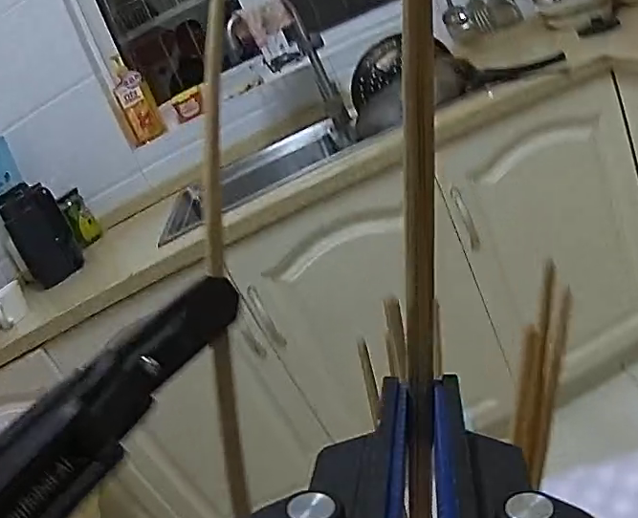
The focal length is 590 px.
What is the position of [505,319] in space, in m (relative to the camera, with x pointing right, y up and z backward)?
(0.397, -0.132, -1.220)

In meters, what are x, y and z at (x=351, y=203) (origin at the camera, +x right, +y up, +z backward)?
(0.059, 0.103, -1.089)

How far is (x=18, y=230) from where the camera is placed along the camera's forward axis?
50.06 inches

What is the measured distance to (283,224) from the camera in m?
1.086

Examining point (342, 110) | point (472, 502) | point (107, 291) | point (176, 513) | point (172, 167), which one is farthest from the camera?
point (172, 167)

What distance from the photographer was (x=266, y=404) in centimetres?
121.4

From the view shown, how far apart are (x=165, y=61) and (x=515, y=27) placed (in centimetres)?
100.4

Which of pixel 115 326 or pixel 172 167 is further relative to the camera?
pixel 172 167

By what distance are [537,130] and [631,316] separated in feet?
1.818

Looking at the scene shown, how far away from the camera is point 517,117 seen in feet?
3.496

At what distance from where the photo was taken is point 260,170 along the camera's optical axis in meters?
1.338

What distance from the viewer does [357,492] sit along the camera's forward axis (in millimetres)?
87

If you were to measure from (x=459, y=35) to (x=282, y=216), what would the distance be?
83.0 cm

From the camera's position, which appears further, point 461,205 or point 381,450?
point 461,205

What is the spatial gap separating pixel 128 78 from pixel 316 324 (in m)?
0.885

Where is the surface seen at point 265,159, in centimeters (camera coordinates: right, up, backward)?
(-13.3, 24.2, -142.8)

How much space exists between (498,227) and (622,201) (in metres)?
0.304

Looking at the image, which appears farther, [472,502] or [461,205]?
[461,205]

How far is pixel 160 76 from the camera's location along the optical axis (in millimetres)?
1596

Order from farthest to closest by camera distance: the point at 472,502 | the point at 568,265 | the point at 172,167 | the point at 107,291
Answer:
the point at 172,167
the point at 568,265
the point at 107,291
the point at 472,502

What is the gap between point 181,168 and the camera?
160.7 cm

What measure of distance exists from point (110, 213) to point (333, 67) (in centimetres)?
74.3

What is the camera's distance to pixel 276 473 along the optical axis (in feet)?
4.231
